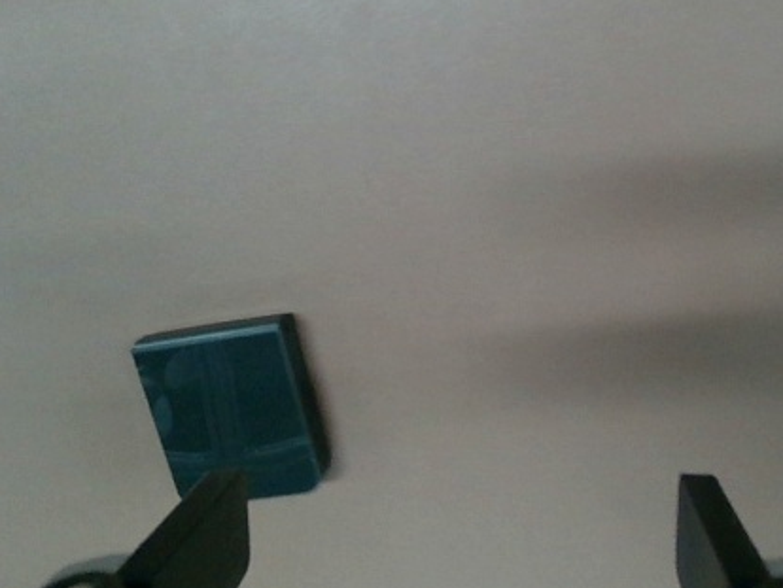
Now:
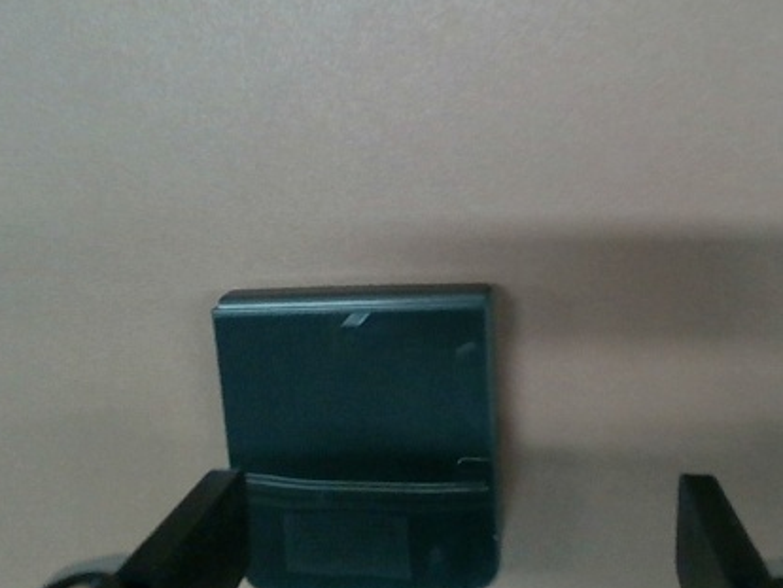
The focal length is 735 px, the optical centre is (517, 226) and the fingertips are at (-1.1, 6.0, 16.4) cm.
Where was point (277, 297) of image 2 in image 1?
[186, 333]
